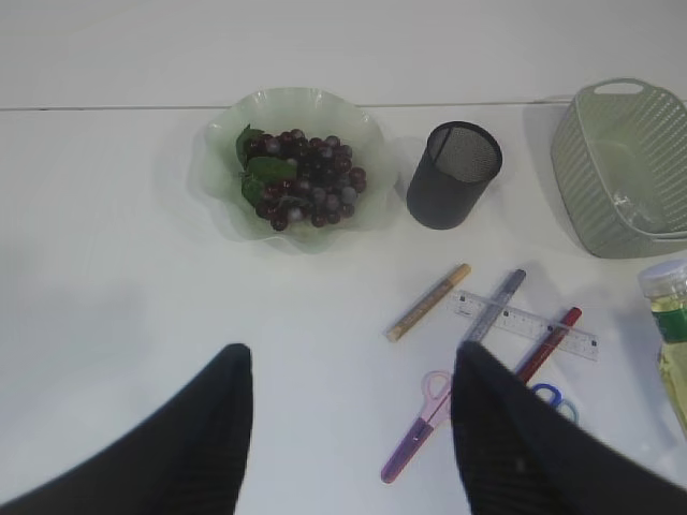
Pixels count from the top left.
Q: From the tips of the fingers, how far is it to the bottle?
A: approx. 42.5 centimetres
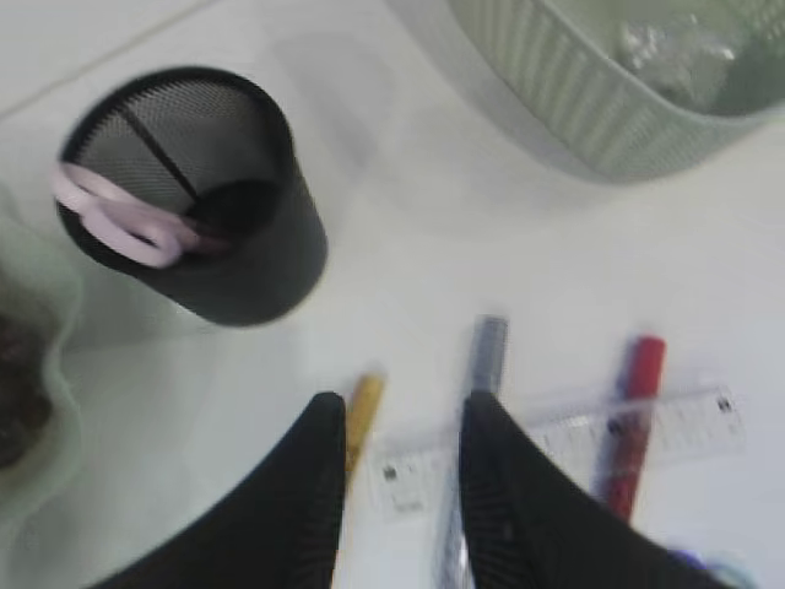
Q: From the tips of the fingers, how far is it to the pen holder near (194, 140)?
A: approx. 18.1 centimetres
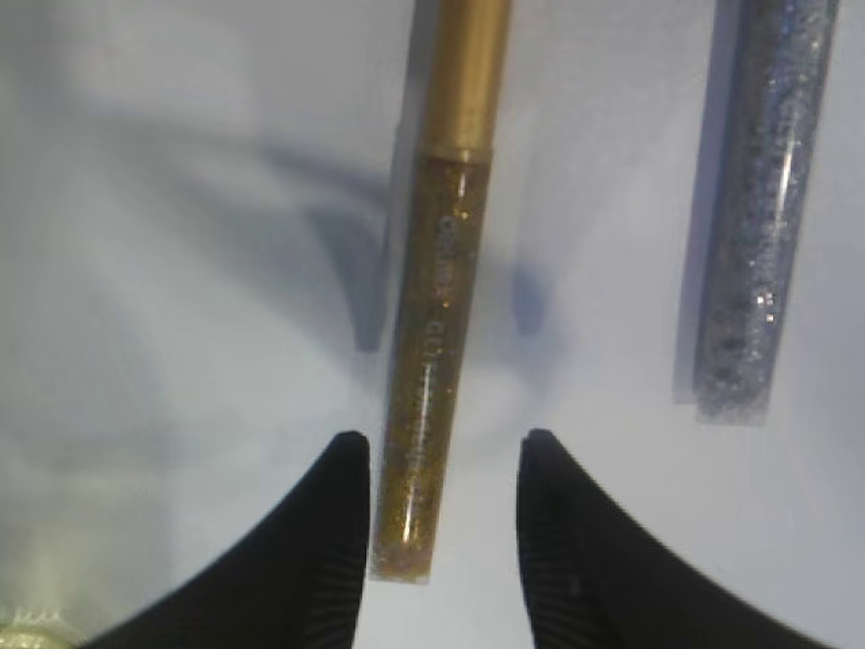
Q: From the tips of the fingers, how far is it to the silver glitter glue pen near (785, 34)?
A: approx. 9.9 centimetres
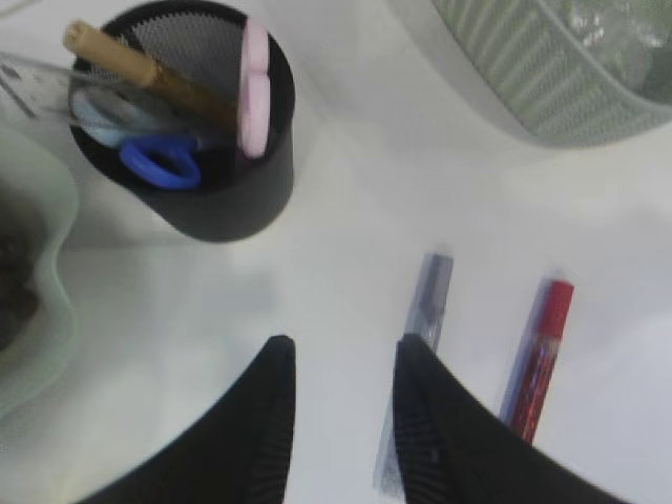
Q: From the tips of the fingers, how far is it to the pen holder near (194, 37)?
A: approx. 15.4 centimetres
